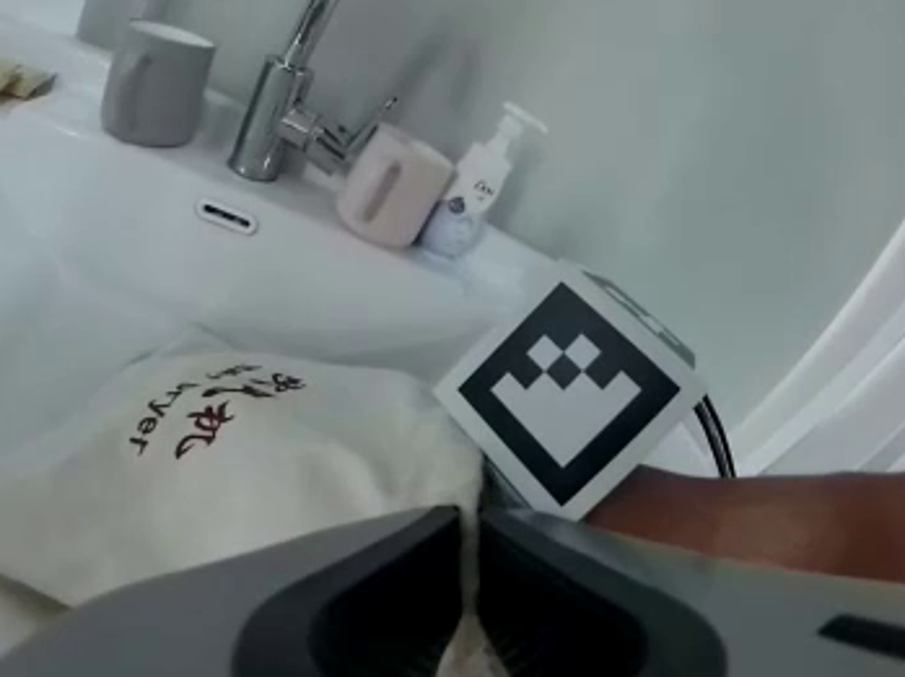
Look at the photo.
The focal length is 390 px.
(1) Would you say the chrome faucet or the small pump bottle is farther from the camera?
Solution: small pump bottle
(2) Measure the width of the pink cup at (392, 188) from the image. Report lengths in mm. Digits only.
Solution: 80
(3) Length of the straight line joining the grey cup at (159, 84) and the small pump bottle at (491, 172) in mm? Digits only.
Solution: 301
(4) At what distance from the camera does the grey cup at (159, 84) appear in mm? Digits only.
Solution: 236
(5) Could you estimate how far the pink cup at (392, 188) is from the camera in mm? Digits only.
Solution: 319
